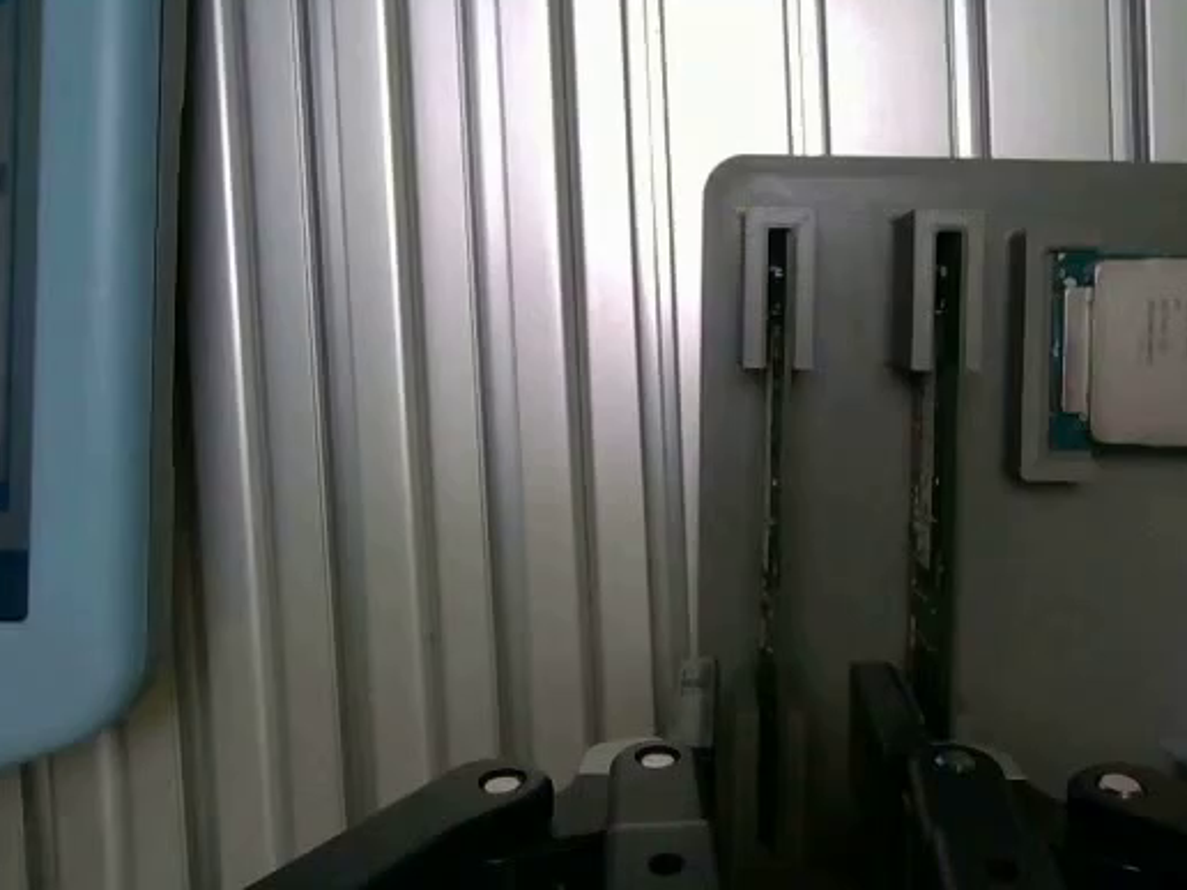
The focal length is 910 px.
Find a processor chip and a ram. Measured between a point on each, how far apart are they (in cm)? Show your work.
Processor chip: pixel (1172, 353), depth: about 20.2 cm
Ram: pixel (771, 479), depth: about 20.9 cm
Gap in the image plane: about 9.4 cm
Depth gap = 20.9 - 20.2 = 0.7 cm
Straight-line distance = sqrt(gap in the image plane^2 + depth gap^2) = sqrt(9.4^2 + 0.7^2) = 9.4 cm
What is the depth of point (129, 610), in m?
0.19
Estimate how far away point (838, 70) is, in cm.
22.1
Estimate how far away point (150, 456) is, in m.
0.19
